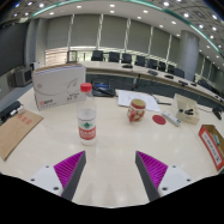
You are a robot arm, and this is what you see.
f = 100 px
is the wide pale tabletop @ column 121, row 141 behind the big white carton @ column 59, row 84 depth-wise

Nope.

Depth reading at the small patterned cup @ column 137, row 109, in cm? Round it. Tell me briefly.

Depth: 50 cm.

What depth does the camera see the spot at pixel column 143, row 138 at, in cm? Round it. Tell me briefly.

I'd say 44 cm.

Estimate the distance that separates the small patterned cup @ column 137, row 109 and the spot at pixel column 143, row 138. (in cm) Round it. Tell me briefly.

About 14 cm.

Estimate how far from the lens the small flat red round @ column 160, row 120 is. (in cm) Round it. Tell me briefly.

Roughly 57 cm from the viewpoint.

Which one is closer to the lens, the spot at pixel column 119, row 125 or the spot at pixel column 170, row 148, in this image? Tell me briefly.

That's the spot at pixel column 170, row 148.

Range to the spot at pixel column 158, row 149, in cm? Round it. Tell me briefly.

It's 39 cm away.

